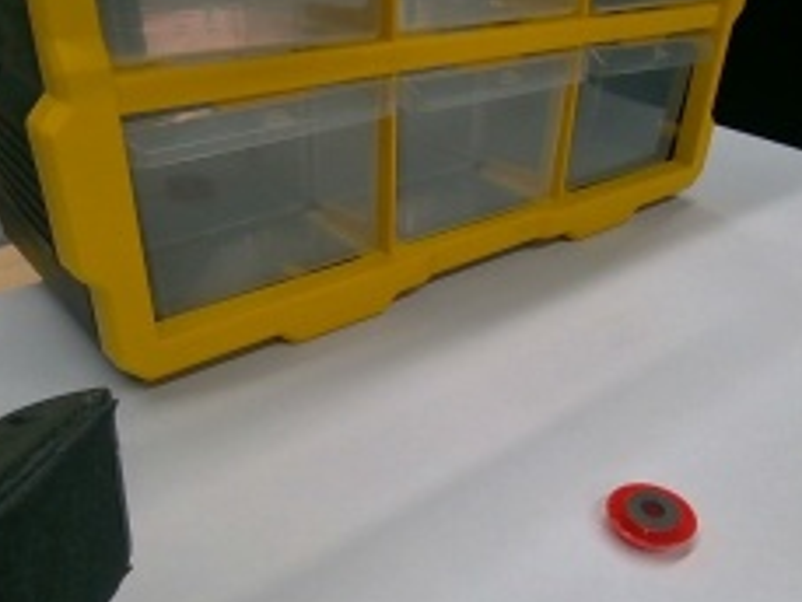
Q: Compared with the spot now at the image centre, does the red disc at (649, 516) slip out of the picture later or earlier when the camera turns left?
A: earlier
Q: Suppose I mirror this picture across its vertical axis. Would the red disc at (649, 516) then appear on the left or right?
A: left
